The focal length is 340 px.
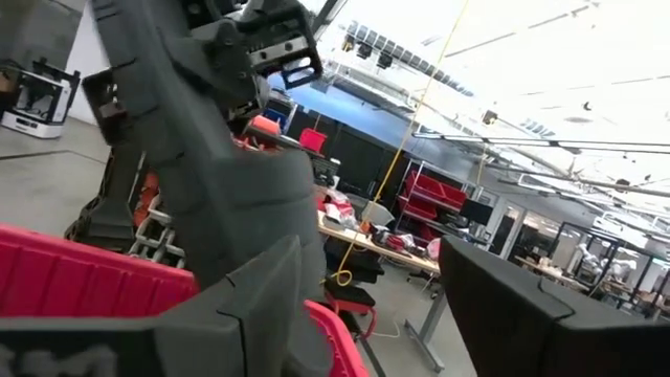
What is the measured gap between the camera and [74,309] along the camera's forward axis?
1.199 feet

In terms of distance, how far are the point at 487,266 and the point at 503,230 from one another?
246.34 inches

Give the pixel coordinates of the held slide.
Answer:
[179, 167]

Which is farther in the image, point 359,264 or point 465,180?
point 465,180

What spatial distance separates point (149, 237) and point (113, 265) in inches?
84.14

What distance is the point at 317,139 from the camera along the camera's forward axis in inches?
93.88

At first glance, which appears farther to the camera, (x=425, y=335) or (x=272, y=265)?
(x=425, y=335)

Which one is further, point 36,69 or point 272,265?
point 36,69

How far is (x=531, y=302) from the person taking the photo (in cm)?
6.3

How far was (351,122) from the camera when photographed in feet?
17.650

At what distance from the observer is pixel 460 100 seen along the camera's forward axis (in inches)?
206.69

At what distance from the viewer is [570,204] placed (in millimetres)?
5696

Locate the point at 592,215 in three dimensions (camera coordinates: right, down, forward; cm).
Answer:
(432.4, 43.2, 565.8)

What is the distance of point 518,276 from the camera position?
0.241ft

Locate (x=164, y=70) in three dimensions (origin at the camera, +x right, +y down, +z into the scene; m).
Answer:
(-0.099, -0.069, 0.193)

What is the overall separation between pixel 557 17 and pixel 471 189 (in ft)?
9.724

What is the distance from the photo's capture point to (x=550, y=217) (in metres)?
5.720

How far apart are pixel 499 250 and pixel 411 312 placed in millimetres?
2733
